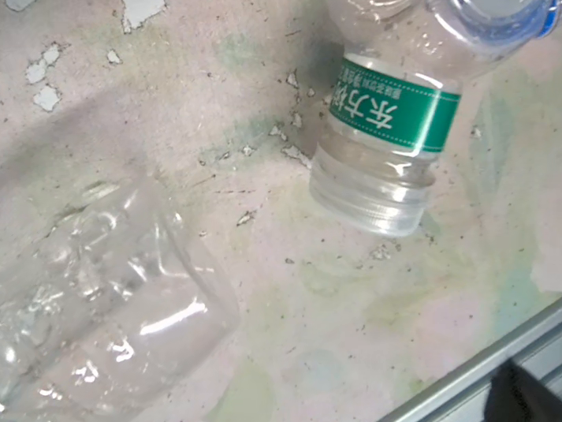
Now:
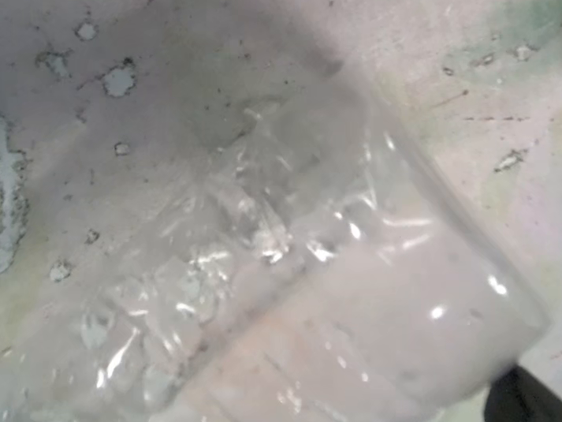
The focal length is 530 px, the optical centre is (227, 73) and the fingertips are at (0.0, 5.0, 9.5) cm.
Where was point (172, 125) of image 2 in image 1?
[18, 201]
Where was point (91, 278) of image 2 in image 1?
out of view
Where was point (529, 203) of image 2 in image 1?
[261, 245]
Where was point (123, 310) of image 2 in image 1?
out of view
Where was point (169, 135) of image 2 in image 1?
[15, 208]
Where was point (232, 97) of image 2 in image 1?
[61, 181]
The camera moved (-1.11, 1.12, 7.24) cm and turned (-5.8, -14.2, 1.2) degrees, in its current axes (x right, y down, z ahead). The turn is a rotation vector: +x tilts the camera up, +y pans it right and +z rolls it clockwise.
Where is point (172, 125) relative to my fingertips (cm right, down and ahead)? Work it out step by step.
Same point in image 1: (18, 201)
Lens distortion: small, but non-square pixels can throw off triangulation
Depth by eye: about 11.8 cm
Right of the camera = (x - centre x) * depth / focal length = (172 - 227) * 11.8 / 530 = -1.2 cm
Down from the camera = (y - centre y) * depth / focal length = (125 - 73) * 11.8 / 530 = 1.2 cm
From the fingertips = (right, down, depth) - fingertips = (-1.2, 1.2, 11.8) - (0.0, 5.0, 9.5) = (-1.2, -3.8, 2.3) cm
Would closing now pinch that exact spot? no
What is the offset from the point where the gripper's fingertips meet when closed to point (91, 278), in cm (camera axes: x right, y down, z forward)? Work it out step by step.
Same point in image 1: out of view, so can't triangulate
Depth by eye: about 12.9 cm
Right of the camera: about -3.3 cm
Down from the camera: about 4.6 cm
From the fingertips = (right, down, depth) - fingertips = (-3.3, 4.6, 12.9) - (0.0, 5.0, 9.5) = (-3.3, -0.4, 3.4) cm
Would closing now pinch that exact spot? no
